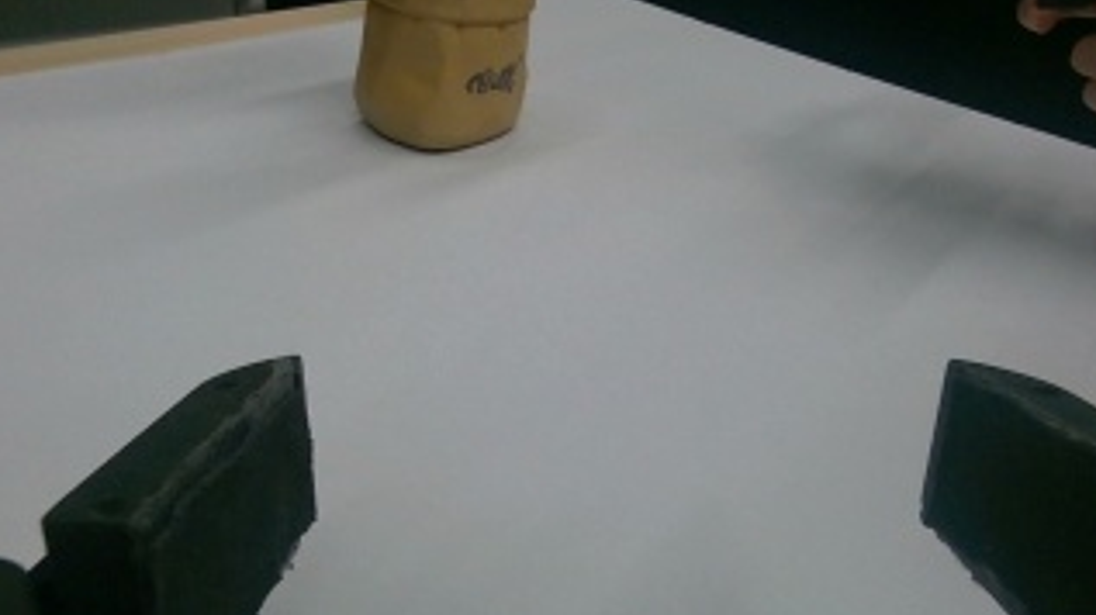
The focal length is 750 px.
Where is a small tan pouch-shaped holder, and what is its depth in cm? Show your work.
Pixel: (444, 53)
Edges: (363, 40), (525, 54)
Size in the image = √((525 - 363)² + (54 - 40)²) = 163 px
Physical size ≈ 7.4 cm
Depth = focal length × physical size / size in the image = 750 × 7.4 / 163 = 34.0 cm
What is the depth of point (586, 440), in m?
0.222
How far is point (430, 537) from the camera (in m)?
0.187
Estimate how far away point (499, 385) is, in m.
0.235
